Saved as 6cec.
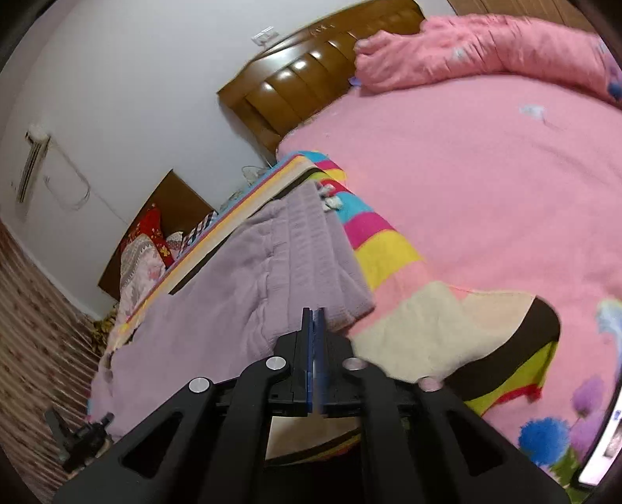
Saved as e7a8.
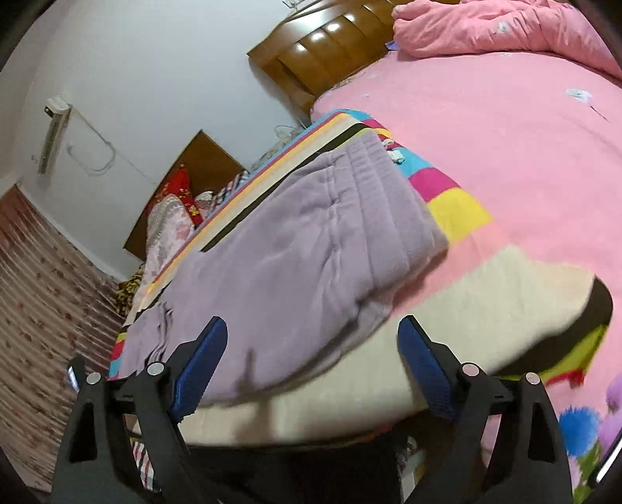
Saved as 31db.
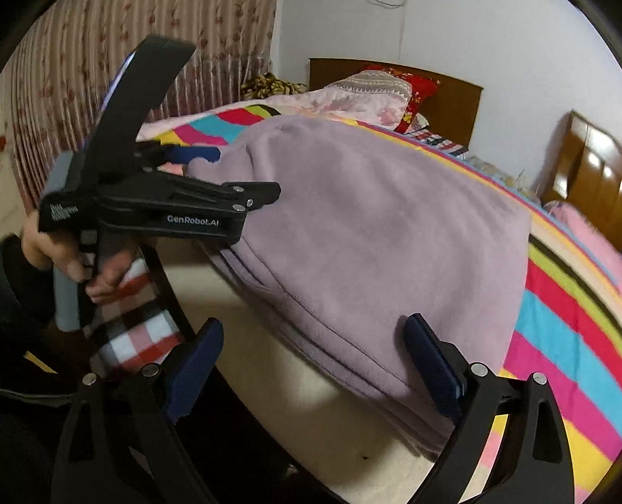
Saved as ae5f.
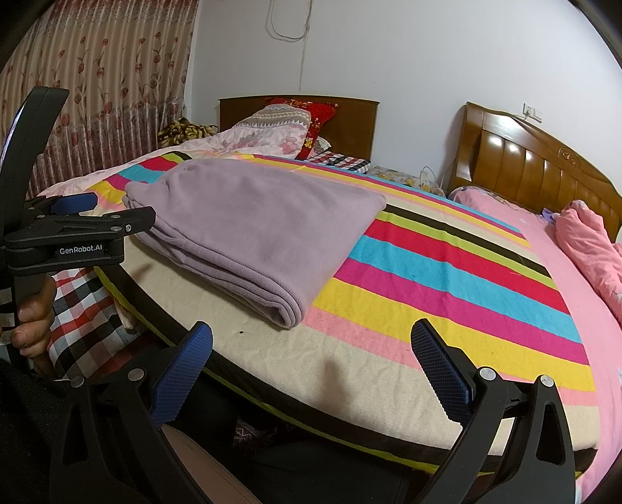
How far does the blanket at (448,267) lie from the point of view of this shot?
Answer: 0.9 feet
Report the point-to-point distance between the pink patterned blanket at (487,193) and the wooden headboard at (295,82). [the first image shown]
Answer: 5.0 feet
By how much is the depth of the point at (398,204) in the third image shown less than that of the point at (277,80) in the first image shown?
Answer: 3.7 feet
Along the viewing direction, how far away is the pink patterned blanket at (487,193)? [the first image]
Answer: 0.7 feet
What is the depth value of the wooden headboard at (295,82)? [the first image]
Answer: 4.2 feet
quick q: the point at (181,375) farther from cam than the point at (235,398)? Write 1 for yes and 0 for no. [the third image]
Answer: 0
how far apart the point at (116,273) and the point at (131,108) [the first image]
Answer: 4.8 feet
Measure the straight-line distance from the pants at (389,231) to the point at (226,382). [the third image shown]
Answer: 0.4 feet
